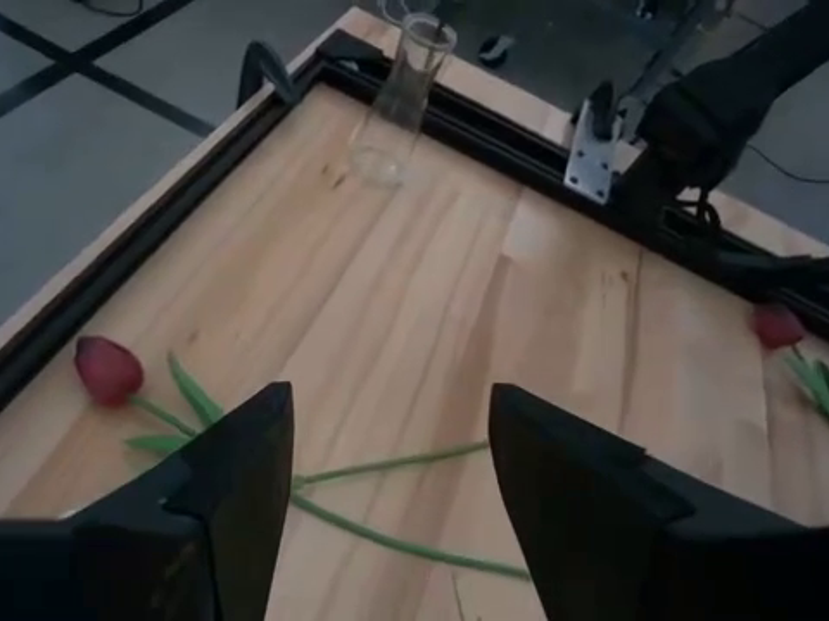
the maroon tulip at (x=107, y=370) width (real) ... 0.038 meters
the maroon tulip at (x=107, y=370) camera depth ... 0.336 meters
